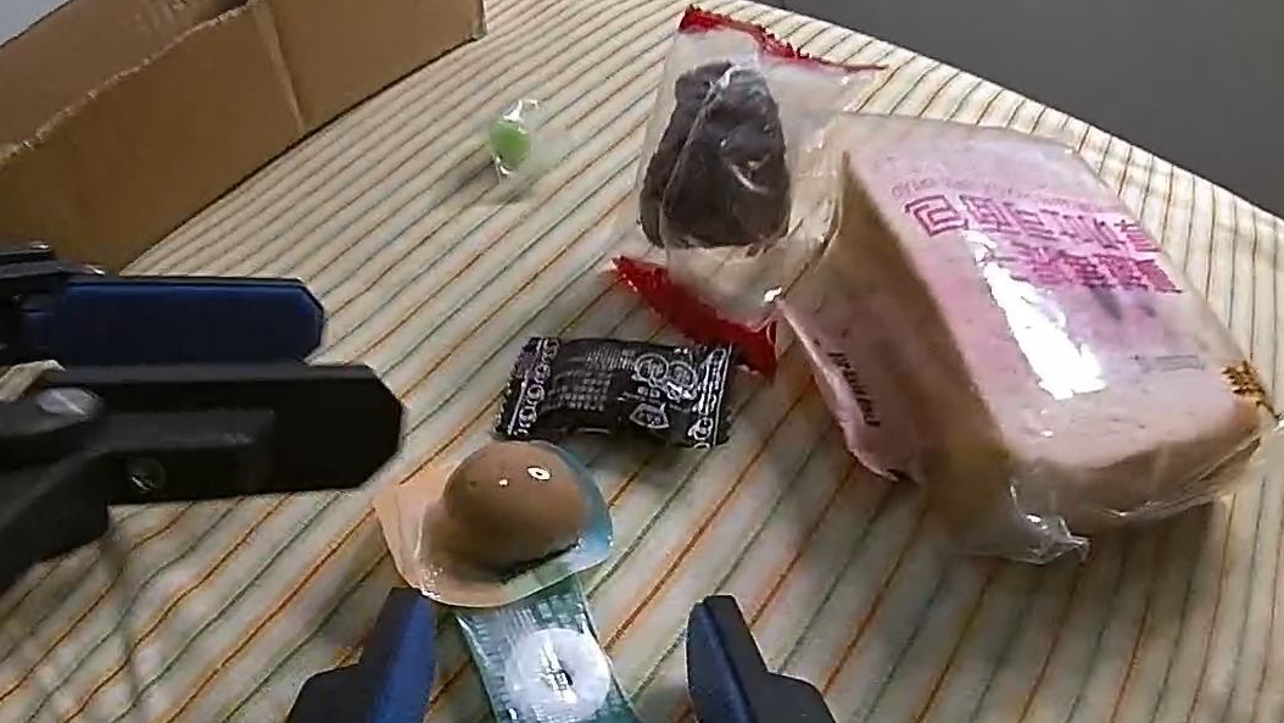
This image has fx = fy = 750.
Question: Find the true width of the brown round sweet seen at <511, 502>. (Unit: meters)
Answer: 0.027 m.

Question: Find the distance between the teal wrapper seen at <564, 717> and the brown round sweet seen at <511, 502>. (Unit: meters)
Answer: 0.039 m.

